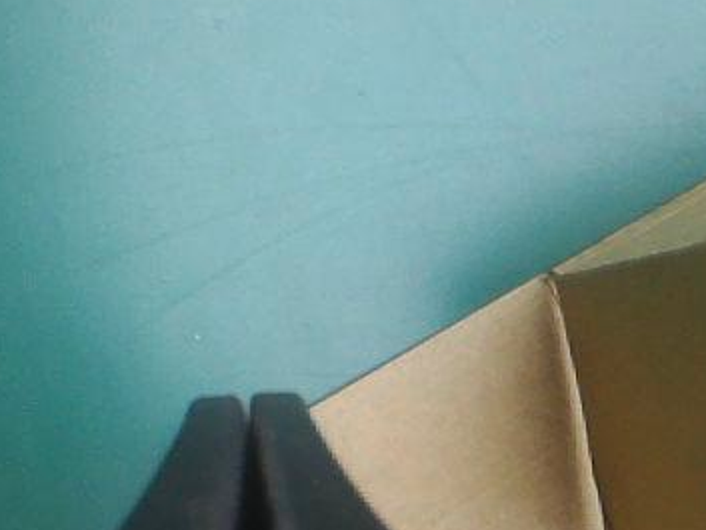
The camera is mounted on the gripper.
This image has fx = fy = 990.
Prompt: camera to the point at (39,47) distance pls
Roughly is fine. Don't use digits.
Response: thirty-one centimetres

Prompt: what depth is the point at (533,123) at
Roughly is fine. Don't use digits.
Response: thirty-four centimetres

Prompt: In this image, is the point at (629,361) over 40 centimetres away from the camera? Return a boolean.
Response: false

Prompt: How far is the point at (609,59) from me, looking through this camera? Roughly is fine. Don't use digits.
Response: thirty-five centimetres

